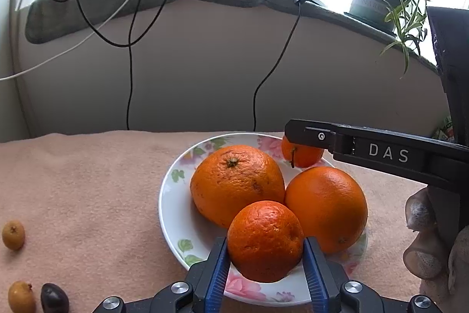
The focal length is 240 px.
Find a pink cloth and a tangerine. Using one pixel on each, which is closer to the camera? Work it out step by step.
Pink cloth: at (79, 195), depth ≈ 17.4 cm
Tangerine: at (265, 240), depth ≈ 9.6 cm
Compare the depths: 9.6 < 17.4
Closer: tangerine
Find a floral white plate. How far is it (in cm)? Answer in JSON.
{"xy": [173, 211], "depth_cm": 16.7}
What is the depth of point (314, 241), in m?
0.11
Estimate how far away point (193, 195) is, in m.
0.17
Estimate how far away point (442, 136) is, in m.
0.66
